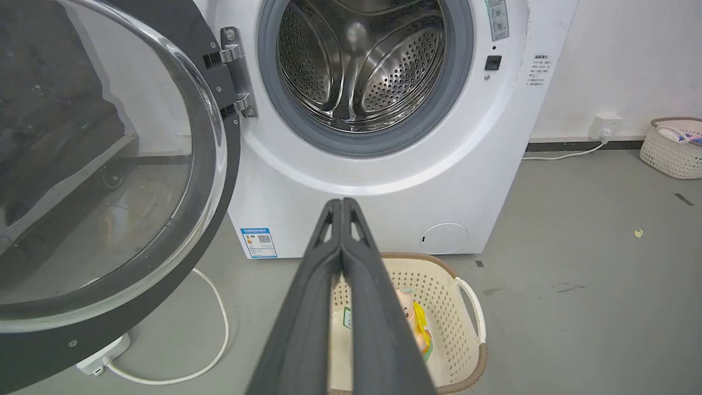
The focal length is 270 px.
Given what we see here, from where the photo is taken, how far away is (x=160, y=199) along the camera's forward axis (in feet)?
1.16

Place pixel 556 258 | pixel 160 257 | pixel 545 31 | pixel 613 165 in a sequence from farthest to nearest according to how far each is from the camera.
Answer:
pixel 613 165 > pixel 556 258 > pixel 545 31 > pixel 160 257

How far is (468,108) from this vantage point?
0.47 metres

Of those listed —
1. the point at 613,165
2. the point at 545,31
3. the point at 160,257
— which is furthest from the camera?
the point at 613,165

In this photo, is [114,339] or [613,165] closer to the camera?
[114,339]

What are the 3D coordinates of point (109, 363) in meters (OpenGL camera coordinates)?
(-0.487, -0.351, -0.518)

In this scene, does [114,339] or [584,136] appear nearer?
[114,339]

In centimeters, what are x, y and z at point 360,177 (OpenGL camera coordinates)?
(2.4, 2.8, -55.3)

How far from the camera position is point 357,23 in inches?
27.52

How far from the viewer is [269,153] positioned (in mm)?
518

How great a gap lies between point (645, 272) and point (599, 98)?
2.242 feet

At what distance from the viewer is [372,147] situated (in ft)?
1.69

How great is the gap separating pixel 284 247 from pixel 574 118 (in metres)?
1.18

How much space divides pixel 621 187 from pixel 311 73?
112.0cm

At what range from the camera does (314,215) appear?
596 millimetres

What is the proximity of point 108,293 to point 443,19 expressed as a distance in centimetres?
54.0

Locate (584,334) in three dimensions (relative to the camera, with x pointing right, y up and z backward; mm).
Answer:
(495, -301, -537)

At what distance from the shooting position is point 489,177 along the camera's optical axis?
52.9cm

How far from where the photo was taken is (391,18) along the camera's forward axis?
68.1cm

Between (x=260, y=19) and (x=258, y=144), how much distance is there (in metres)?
0.21

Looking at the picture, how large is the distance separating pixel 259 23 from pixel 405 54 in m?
0.46

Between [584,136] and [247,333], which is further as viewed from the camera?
[584,136]

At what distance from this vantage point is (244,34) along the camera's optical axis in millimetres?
401
